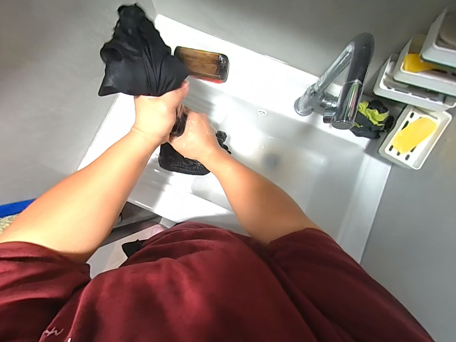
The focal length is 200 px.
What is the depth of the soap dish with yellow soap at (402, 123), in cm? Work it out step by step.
Edges: (431, 111), (397, 165)
Physical size parallel to the image plane ≈ 12.6 cm
Apparent size = sqrt((431 - 397)^2 + (165 - 111)^2) = 64 px
Depth = focal length * physical size / apparent size = 200 * 12.6 / 64 = 39.4 cm
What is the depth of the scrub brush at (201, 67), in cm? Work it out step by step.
Edges: (173, 54), (229, 64)
Physical size parallel to the image plane ≈ 14.4 cm
Apparent size = sqrt((229 - 173)^2 + (64 - 54)^2) = 57 px
Depth = focal length * physical size / apparent size = 200 * 14.4 / 57 = 50.5 cm
